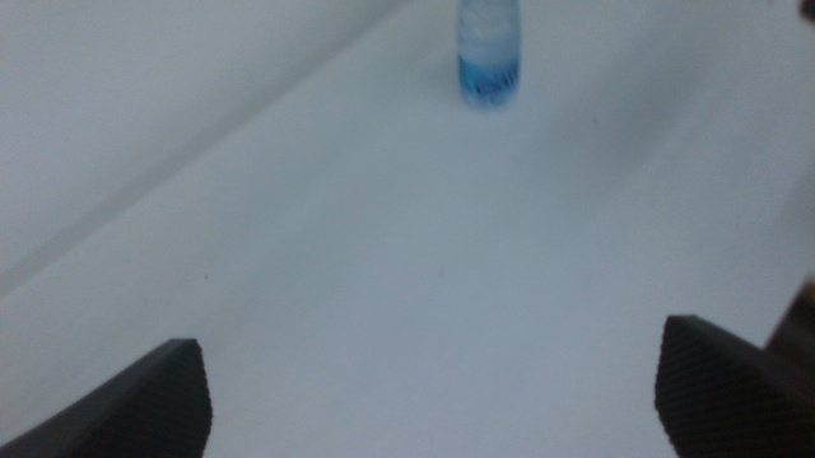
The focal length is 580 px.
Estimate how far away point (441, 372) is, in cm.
45.8
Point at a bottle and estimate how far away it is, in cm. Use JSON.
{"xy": [493, 84], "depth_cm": 58.9}
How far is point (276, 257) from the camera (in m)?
0.535
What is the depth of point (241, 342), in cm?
49.1
